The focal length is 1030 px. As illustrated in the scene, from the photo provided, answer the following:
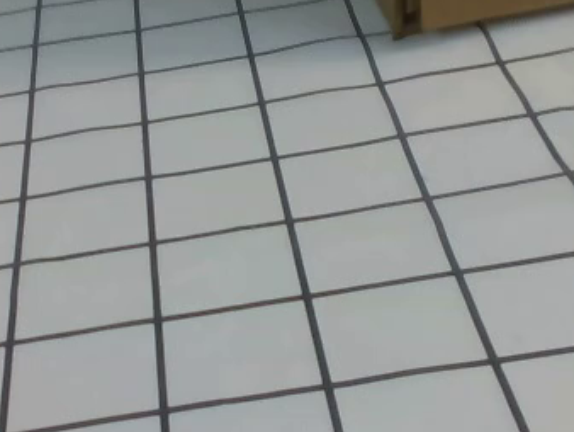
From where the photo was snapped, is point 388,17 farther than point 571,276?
Yes

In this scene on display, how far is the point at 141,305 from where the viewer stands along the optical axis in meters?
0.332

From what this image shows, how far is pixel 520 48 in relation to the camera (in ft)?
1.402

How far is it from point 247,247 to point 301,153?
0.055m

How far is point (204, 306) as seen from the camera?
0.328 meters

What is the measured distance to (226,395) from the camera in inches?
11.70

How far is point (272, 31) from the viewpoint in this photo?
1.524 feet

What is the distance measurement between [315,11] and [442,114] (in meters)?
0.103

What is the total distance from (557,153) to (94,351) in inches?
6.88

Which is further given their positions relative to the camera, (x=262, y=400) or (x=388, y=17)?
(x=388, y=17)

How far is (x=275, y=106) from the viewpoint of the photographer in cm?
41.6

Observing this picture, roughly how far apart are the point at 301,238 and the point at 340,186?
0.031m

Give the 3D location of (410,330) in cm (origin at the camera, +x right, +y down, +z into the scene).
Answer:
(3.7, 3.4, 31.0)

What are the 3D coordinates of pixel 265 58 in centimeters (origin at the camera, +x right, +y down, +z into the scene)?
(-0.9, -6.7, 44.7)

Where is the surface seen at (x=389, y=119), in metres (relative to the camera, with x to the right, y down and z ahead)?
(0.039, -0.036, 0.399)

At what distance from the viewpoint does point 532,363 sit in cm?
29.6

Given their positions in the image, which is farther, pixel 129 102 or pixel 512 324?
pixel 129 102

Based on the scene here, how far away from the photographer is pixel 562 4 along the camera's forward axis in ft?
1.441

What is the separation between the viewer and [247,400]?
295mm

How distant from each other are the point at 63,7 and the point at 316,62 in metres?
0.143
